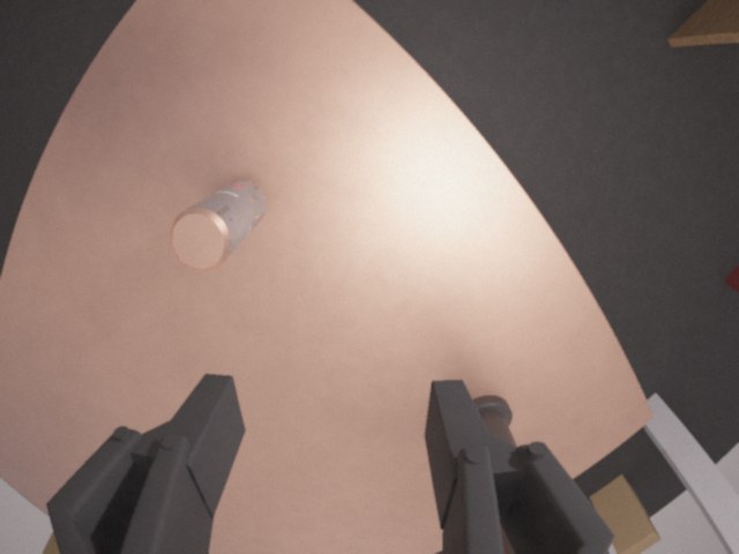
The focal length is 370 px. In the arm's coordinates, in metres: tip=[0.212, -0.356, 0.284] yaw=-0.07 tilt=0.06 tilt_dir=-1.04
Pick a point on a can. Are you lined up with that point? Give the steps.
Can: pixel (217, 225)
Where the gripper would land: (348, 199)
Error right in the image ~ -0.097 m
Error up in the image ~ 0.010 m (as if seen from straight overhead; perspective puts the point's pixel below the landing spot)
Image right, in the arm's axes = (cos(yaw), sin(yaw)) = (cos(-0.07), sin(-0.07)) = (0.998, -0.070)
Image up, in the arm's axes = (-sin(yaw), cos(yaw)) = (0.070, 0.998)
Move = error right * image right + error up * image up = -0.097 * (0.998, -0.070) + 0.010 * (0.070, 0.998) = (-0.096, 0.017) m
New position = tip + move = (0.212, -0.356) + (-0.096, 0.017) = (0.116, -0.339) m
Length of the move = sqrt((-0.096)**2 + 0.017**2) = 0.097 m
Lined up (within 0.02 m)? 0.097 >= 0.02, so no
